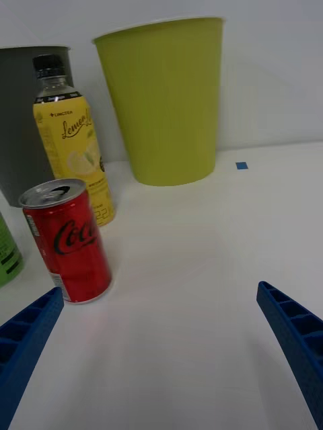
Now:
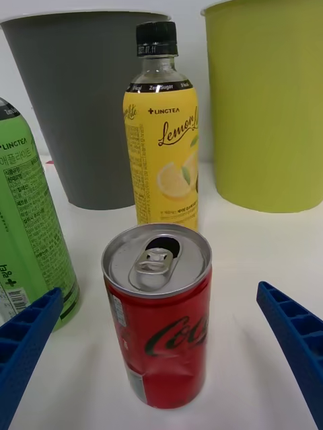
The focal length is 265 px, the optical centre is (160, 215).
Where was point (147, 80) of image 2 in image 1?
[46, 94]
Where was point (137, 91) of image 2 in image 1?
[41, 102]
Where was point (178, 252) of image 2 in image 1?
[68, 190]
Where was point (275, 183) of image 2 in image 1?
[170, 162]
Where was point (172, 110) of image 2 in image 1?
[67, 112]
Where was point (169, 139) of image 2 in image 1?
[70, 133]
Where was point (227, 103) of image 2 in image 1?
[122, 107]
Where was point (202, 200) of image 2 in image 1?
[122, 186]
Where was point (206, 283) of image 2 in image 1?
[82, 199]
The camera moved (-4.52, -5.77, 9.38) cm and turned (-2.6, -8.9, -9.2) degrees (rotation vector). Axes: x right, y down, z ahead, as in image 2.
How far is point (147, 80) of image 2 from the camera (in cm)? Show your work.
Same point in image 1: (46, 94)
Lens distortion: small
Corrected for the turn = (46, 94) rotated by (2.6, 8.9, 9.2) degrees = (111, 72)
Shift in x = 111 − 147 = -36 px
Pixels from centre = 111 − 160 = -49 px
Depth = (focal length × move right − pixels from centre × move ahead) / shift = (265 × (-4.52) − (-49) × 9.38) / (-36) = (-1197.8 − (-459.62)) / (-36) = -738.18 / (-36) = 20.5 cm
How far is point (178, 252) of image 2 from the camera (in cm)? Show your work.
Same point in image 1: (68, 190)
Lens distortion: small
Corrected for the turn = (68, 190) rotated by (2.6, 8.9, 9.2) degrees = (117, 168)
Shift in y = 168 − 252 = -84 px
Pixels from centre = 168 − 215 = -47 px
Depth = (focal length × move down − pixels from centre × move ahead) / shift = (265 × (-5.77) − (-47) × 9.38) / (-84) = (-1529.05 − (-440.86)) / (-84) = -1088.19 / (-84) = 13.0 cm
